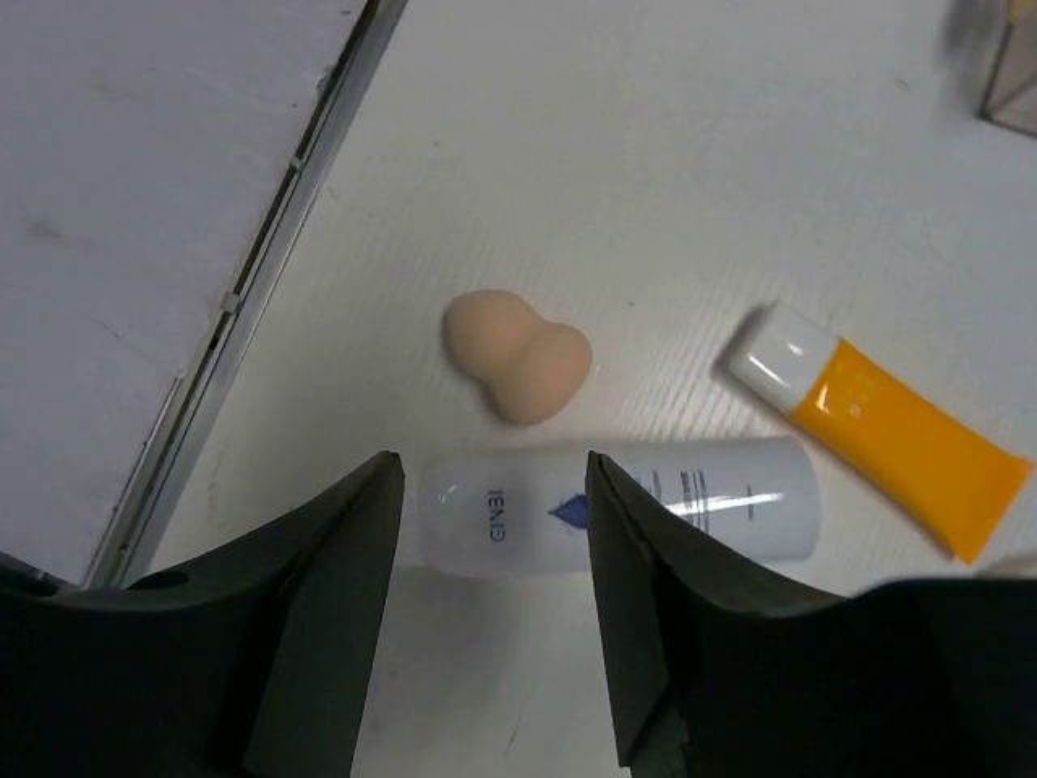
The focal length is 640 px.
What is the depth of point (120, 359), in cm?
24.7
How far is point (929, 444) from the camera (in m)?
0.229
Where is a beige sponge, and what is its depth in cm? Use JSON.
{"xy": [519, 357], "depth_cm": 21.3}
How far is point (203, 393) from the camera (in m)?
0.249
